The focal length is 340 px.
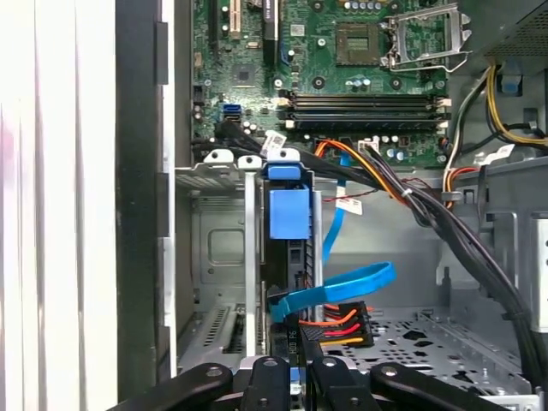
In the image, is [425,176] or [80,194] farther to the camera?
[425,176]

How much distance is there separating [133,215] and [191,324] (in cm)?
15.0

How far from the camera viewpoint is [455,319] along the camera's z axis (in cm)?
31.9

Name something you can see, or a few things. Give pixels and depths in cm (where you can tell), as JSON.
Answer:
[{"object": "disk", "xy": [290, 215], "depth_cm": 18.0}, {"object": "flat blue cable", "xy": [342, 287]}, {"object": "motherboard", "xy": [342, 51], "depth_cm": 32.3}, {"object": "cage", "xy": [215, 248], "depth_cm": 33.3}]

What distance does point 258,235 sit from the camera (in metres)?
0.185

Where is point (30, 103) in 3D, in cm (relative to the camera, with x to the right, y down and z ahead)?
(-11.4, -5.1, 15.8)

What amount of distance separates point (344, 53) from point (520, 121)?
191 millimetres

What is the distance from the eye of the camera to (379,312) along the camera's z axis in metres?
0.338

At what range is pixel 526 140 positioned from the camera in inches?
11.29

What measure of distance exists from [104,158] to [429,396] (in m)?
0.161

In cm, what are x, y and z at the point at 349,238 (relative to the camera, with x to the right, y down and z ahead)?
(7.7, 2.8, 34.0)

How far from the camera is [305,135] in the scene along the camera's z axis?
0.313 metres

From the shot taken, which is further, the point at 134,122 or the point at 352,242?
the point at 352,242

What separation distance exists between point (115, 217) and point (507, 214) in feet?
0.868

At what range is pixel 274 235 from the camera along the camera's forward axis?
0.179 meters

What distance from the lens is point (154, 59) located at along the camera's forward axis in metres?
0.164

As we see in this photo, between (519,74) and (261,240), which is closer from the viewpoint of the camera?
(261,240)

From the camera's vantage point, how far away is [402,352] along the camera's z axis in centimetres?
25.8
